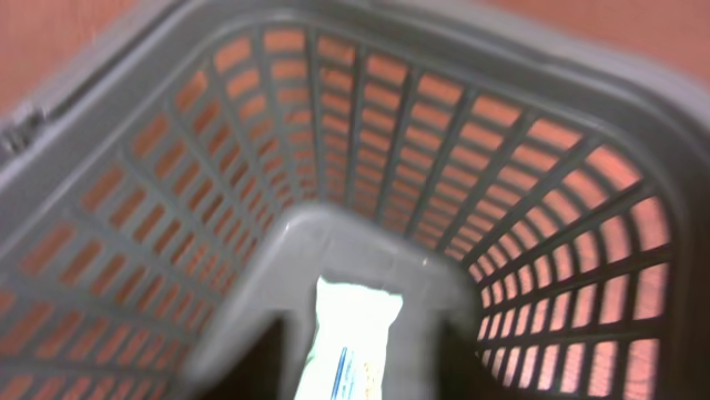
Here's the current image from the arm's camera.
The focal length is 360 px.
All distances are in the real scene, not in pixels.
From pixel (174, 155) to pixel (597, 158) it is 9 inches.
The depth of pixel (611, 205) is 8 inches.
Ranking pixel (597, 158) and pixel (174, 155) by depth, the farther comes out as pixel (174, 155).
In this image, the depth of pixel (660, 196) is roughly 7 inches.
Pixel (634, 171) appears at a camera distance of 7 inches.
